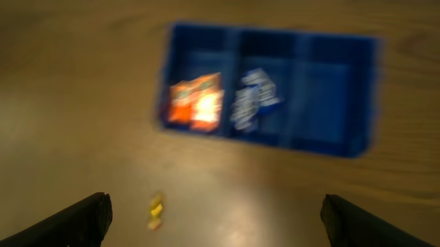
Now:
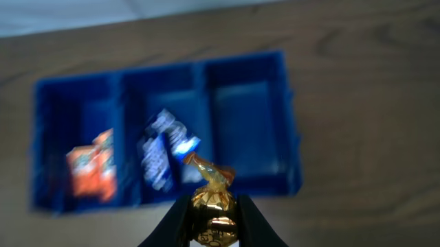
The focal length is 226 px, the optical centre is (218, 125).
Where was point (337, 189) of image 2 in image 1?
[388, 169]
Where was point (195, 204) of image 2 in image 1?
on the gripper
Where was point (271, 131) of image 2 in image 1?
[342, 108]
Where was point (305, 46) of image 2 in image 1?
[391, 43]
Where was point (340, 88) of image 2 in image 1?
[414, 86]
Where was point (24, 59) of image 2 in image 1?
[146, 3]
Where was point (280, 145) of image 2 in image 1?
[350, 119]
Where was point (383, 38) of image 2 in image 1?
out of view
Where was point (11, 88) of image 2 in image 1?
[132, 25]
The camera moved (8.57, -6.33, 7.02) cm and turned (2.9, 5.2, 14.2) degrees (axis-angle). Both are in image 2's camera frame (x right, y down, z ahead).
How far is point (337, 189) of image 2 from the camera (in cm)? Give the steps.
In image 1: (388, 169)
Lens distortion: small
Corrected for the turn = (388, 169) rotated by (-2.9, -5.2, -14.2) degrees = (365, 139)
Disparity in y = 139 − 189 = -50 px
Pixels from centre = 139 − 125 = 14 px
Depth = (focal length × move down − pixels from centre × move ahead) ÷ disparity = (226 × (-6.33) − 14 × 7.02) ÷ (-50) = (-1430.58 − 98.28) ÷ (-50) = -1528.86 ÷ (-50) = 30.6 cm
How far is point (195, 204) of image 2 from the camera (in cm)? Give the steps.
In image 1: it moves with the camera, so can't triangulate
Depth by eye ≈ 8.4 cm
